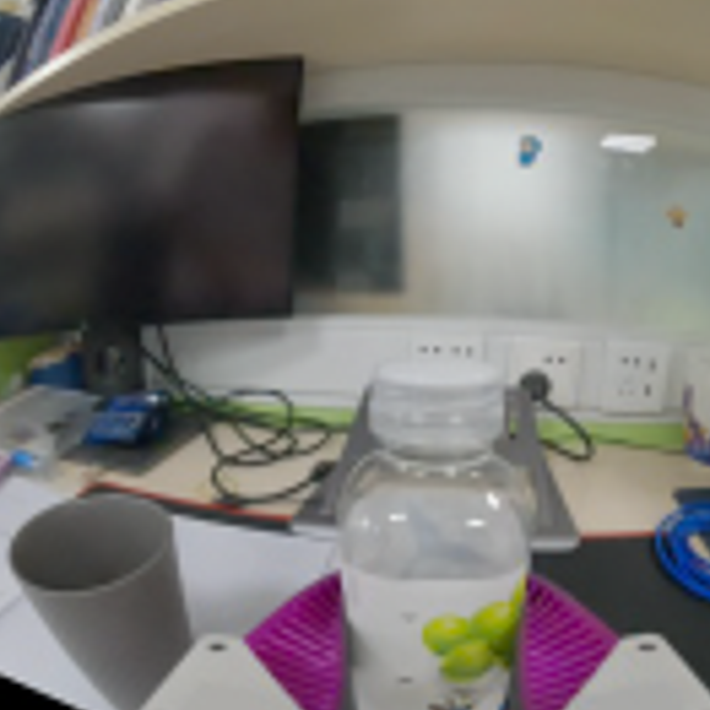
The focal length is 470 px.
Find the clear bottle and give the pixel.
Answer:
[436, 582]

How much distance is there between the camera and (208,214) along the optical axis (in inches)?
20.45

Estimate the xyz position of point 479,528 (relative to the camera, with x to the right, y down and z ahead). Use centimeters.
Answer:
(2.7, 3.9, 10.0)

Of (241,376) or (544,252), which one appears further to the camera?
(241,376)

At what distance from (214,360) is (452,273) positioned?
1.122 feet

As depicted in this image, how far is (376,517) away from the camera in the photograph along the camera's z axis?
10.6 cm

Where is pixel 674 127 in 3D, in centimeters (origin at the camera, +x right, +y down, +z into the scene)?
(38.1, -29.5, 43.6)

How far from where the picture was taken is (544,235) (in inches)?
20.52

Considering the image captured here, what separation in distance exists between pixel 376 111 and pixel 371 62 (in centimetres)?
6.7

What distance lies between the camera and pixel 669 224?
0.470 m

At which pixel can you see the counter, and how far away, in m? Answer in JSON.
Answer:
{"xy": [252, 512], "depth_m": 0.401}

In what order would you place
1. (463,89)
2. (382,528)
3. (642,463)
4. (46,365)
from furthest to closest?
(46,365)
(463,89)
(642,463)
(382,528)

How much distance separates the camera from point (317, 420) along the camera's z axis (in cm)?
60.3

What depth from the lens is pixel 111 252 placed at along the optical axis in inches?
20.62

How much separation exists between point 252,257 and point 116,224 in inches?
7.35

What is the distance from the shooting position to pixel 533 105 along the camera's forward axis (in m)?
0.488

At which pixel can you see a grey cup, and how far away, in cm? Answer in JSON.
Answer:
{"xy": [100, 598], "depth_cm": 13.5}

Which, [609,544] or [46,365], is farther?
[46,365]

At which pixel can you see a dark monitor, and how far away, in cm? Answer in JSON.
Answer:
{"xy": [132, 197], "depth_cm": 51.0}

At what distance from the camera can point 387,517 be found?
0.342ft
